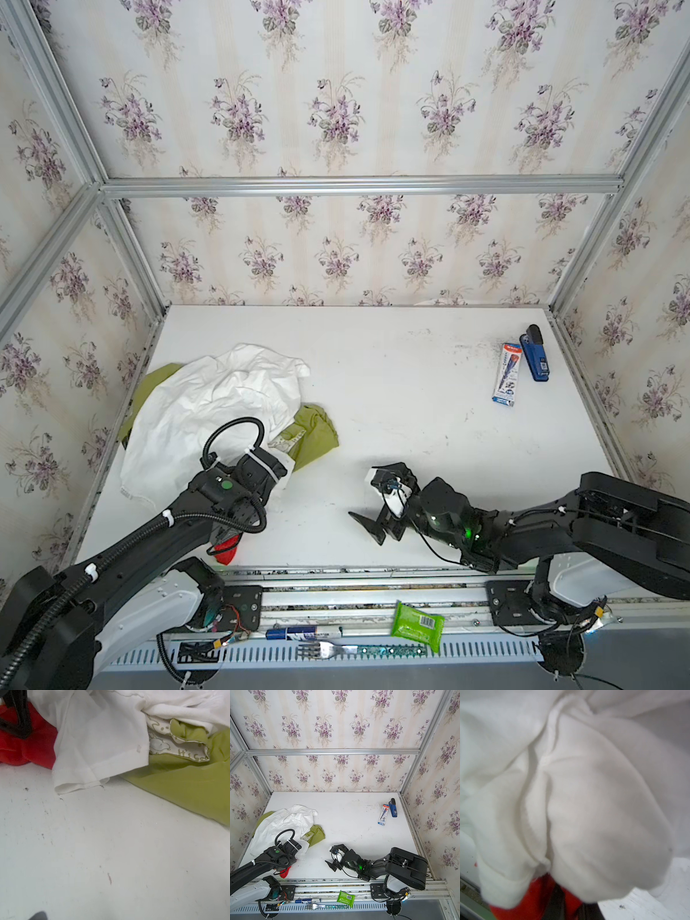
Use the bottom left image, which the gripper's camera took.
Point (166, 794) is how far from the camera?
22.7 centimeters, roughly.
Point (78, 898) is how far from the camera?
17.4 centimeters, roughly.
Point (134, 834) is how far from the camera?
20.9 centimeters, roughly.
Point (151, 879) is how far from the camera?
17.9 centimeters, roughly.
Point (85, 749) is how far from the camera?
24.9 centimeters, roughly.
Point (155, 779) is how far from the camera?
23.5 centimeters, roughly.
